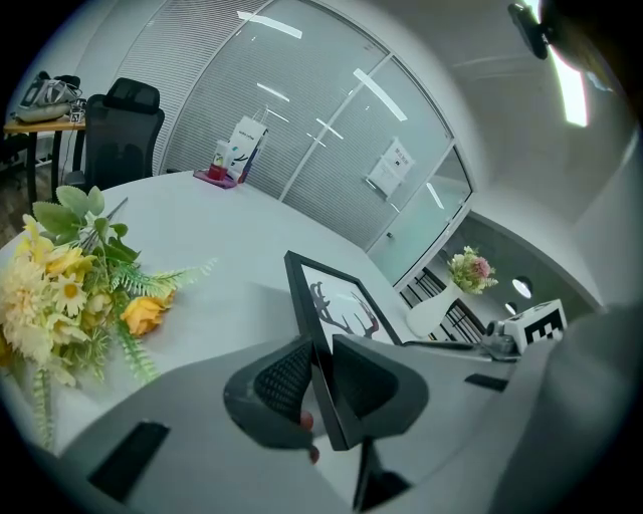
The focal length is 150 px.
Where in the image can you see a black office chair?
(121, 136)

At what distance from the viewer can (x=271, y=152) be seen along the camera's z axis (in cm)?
99.5

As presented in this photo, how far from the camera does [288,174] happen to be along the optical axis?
1.109 meters

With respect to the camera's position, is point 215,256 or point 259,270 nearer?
point 215,256

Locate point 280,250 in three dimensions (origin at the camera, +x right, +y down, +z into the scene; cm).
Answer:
(-9.4, -1.8, 35.6)

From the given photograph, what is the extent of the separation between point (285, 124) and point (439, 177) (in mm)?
1799

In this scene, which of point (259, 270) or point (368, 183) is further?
point (368, 183)

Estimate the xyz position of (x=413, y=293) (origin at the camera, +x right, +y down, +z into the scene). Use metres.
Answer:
(1.401, 0.540, 2.040)

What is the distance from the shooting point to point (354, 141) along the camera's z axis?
1045mm

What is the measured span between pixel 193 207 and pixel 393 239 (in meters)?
2.286

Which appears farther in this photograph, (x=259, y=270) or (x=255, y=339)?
(x=259, y=270)

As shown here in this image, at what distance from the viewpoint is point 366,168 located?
1.183 meters

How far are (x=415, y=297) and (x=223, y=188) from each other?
2.494 metres

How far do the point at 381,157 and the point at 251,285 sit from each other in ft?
4.799

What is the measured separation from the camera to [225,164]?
43.7cm

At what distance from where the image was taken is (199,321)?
129mm

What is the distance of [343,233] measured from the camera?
4.910 feet

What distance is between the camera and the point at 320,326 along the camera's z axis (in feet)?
0.402
